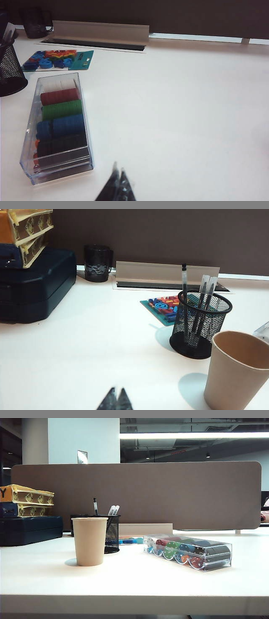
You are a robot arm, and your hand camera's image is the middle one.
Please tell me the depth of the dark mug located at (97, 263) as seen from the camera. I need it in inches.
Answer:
24.5 inches, roughly.
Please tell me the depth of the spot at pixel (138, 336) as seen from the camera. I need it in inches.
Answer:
16.0 inches, roughly.
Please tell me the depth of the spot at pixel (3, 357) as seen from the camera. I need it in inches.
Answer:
12.7 inches, roughly.
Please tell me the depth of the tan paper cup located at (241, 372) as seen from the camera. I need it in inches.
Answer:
8.8 inches, roughly.
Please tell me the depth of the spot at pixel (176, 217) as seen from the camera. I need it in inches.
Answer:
26.2 inches, roughly.
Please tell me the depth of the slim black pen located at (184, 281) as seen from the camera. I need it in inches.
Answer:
14.3 inches, roughly.
